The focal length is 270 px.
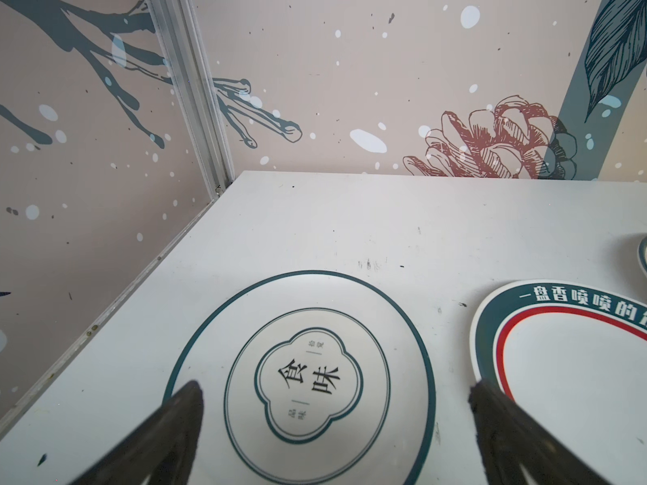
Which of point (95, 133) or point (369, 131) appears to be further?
point (369, 131)

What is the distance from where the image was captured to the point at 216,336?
224 mm

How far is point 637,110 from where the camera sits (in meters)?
0.36

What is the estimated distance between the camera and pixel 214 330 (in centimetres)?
22.7

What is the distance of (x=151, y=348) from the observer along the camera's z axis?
9.24 inches

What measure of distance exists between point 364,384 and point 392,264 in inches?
5.08

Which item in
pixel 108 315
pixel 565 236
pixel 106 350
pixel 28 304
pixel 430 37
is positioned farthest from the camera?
pixel 430 37

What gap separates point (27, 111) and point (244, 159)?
11.00 inches

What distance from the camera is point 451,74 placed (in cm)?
38.1

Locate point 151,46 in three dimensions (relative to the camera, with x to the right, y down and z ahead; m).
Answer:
(-0.228, -0.245, 0.371)

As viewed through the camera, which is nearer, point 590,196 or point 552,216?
point 552,216

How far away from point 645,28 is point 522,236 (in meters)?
0.30

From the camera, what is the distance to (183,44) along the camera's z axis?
39.8 cm

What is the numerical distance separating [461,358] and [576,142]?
1.335 ft

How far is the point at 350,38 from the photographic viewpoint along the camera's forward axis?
37.8 cm

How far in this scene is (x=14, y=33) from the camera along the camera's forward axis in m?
0.24

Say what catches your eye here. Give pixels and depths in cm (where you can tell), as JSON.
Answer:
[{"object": "green-rimmed plate", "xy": [578, 360], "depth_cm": 19.7}, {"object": "thin green ring", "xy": [305, 378]}]

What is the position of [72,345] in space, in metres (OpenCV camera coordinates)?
(-0.263, 0.101, 0.301)
